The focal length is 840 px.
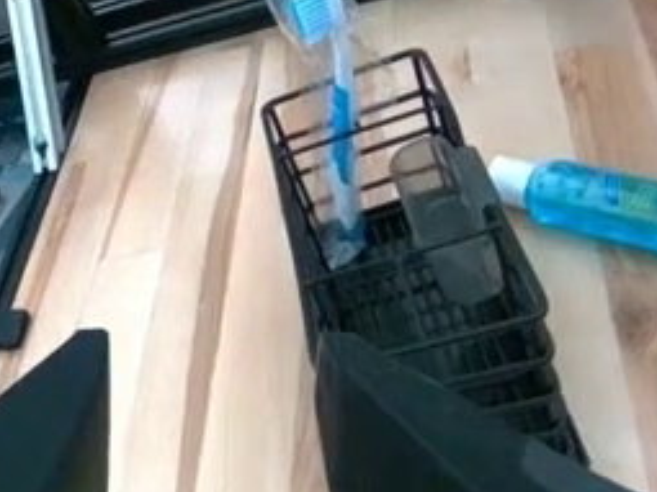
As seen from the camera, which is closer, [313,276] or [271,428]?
[313,276]

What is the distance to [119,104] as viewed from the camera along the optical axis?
1.958ft

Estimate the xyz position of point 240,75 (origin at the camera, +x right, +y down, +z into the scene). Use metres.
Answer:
(-0.062, -0.118, 0.576)

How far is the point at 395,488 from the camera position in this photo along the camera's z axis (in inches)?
3.24

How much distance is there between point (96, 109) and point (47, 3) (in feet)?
0.285

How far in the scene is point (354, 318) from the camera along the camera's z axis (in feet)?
1.313

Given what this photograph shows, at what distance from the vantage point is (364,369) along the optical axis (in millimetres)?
94

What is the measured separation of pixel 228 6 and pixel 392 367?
557mm

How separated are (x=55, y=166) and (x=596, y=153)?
34.0 centimetres

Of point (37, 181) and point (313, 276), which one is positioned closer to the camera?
point (313, 276)

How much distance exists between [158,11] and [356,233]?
32.8cm

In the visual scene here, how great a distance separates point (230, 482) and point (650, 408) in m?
0.169

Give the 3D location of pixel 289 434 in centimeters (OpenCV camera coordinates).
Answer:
(-1.9, 8.4, 38.0)

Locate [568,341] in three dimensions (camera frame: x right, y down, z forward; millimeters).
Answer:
(96, 39, 379)

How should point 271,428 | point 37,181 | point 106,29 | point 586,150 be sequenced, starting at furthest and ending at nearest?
point 106,29
point 37,181
point 586,150
point 271,428

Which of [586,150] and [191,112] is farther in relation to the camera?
[191,112]

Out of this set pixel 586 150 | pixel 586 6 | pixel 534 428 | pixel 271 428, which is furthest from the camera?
pixel 586 6

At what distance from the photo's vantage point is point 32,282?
49.3 centimetres

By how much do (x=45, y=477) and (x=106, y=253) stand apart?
1.449 ft

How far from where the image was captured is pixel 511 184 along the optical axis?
42.3 centimetres

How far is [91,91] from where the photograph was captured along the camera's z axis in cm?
62.3

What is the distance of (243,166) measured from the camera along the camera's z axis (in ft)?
1.681

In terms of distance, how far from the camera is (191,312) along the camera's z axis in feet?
1.453
